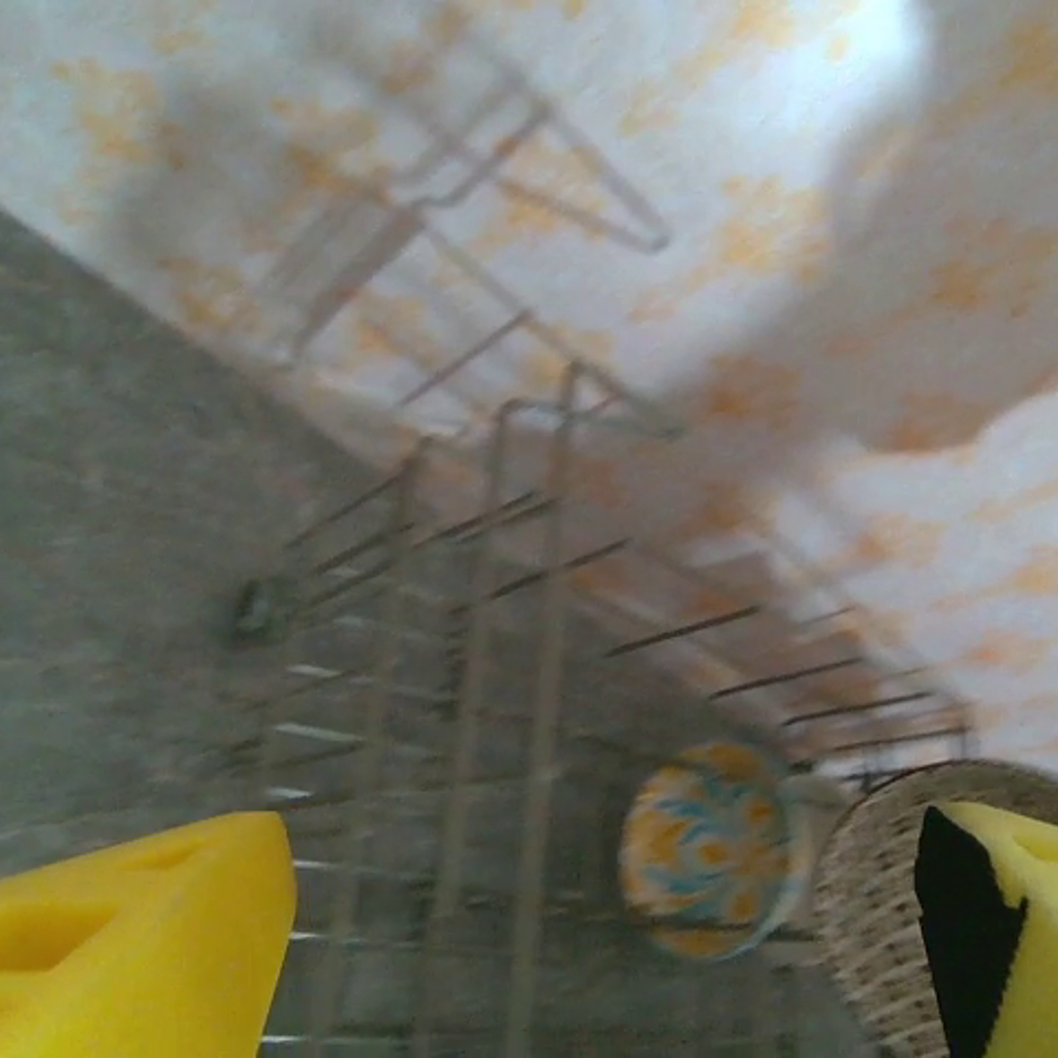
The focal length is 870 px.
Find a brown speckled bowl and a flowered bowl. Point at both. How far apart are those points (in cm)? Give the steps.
Brown speckled bowl: at (871, 904), depth ≈ 33.5 cm
Flowered bowl: at (706, 847), depth ≈ 54.2 cm
Difference in the image plane ≈ 6.5 cm
Depth difference = 54.2 − 33.5 = 20.7 cm
Distance = √(difference in the image plane² + depth difference²) = √(6.5² + 20.7²) = 21.7 cm
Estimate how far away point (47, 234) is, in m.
0.431
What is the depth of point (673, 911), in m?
0.517
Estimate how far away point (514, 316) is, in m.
0.425
